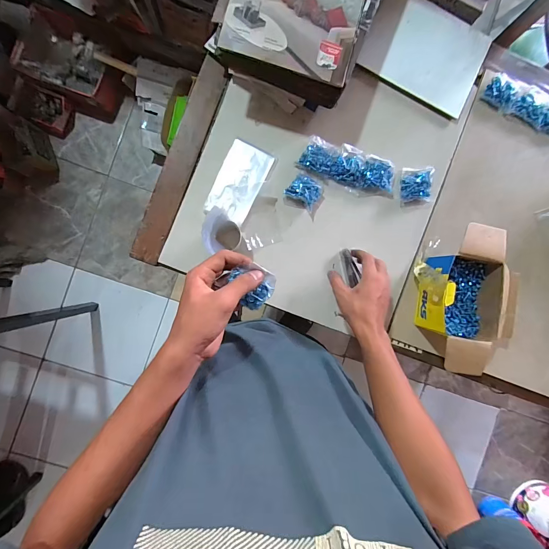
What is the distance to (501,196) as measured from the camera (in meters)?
0.666

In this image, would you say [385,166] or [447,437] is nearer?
[385,166]

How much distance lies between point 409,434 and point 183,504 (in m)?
0.314

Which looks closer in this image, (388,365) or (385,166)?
(388,365)

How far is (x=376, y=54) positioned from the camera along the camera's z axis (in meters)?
0.631

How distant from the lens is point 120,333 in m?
1.327

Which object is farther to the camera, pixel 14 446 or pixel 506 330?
pixel 14 446

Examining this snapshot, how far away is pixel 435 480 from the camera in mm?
365

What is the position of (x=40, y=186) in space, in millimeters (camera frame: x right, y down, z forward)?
(-954, -359, 1268)

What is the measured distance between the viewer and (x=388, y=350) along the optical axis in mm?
464

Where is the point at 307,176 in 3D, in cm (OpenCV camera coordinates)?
(6.4, -19.1, 60.3)

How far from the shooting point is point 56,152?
4.220 feet

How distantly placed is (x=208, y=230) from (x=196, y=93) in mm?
328

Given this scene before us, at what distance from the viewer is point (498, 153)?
65.3 cm

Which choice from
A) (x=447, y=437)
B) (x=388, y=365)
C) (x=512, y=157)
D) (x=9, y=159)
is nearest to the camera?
(x=388, y=365)

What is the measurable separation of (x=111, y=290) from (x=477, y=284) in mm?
1299

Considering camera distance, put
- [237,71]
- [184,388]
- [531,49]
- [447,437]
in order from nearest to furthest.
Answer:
1. [184,388]
2. [237,71]
3. [531,49]
4. [447,437]

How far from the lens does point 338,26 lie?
51.3 cm

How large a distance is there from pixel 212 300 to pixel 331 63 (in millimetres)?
442

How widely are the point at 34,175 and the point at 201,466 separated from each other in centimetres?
145.5

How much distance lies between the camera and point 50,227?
1284mm

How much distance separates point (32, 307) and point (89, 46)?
1.089 meters

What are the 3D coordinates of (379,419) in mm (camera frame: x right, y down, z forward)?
(147, 203, 434)
